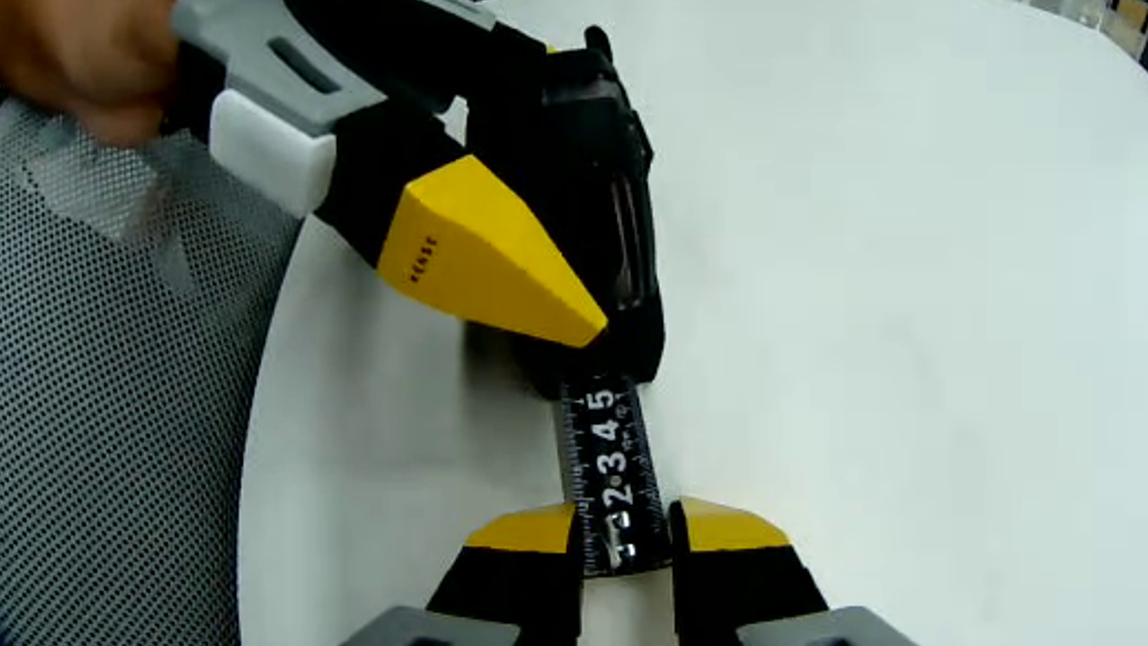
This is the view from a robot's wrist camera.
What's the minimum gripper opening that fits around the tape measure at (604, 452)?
It's about 2.4 centimetres across.
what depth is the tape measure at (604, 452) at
Looks like 12.5 centimetres.
